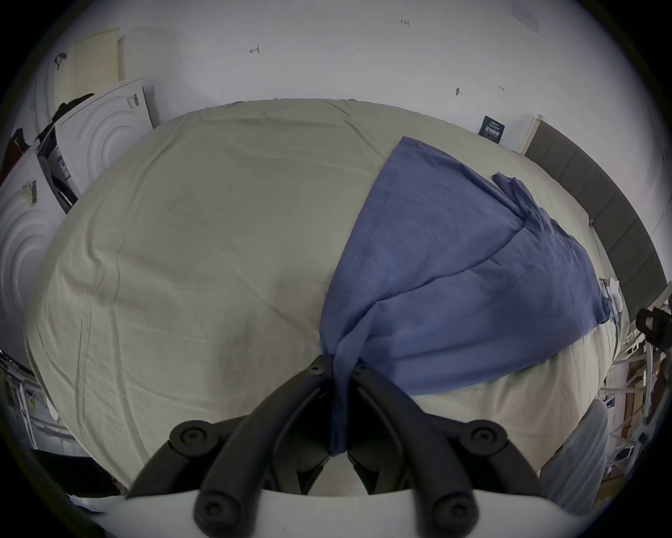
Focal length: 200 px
### Tell me whether point (494, 188) is closer to the camera than point (231, 247). Write 1 for yes and 0 for no.
0

### Let me check the distance from point (259, 159) to point (286, 224).
0.148 m

### distance from camera to point (360, 105)?
0.542 m

